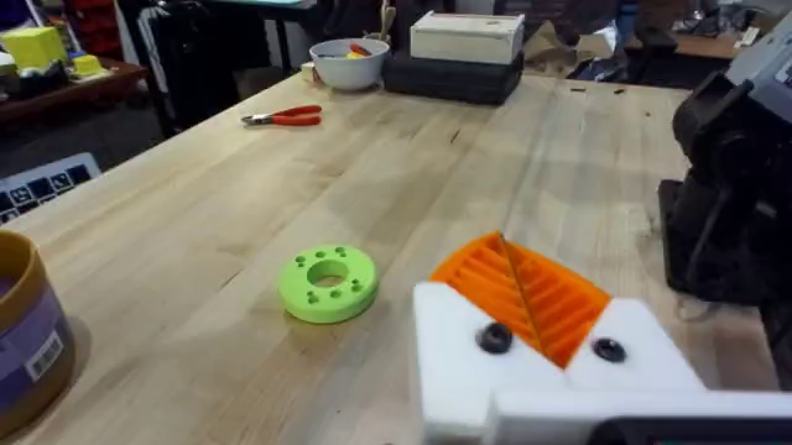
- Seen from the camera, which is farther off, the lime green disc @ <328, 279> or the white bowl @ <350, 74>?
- The white bowl.
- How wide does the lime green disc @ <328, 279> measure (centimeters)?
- ~8.5 cm.
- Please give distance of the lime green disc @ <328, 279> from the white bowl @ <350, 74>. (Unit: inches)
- ~20.9 in.
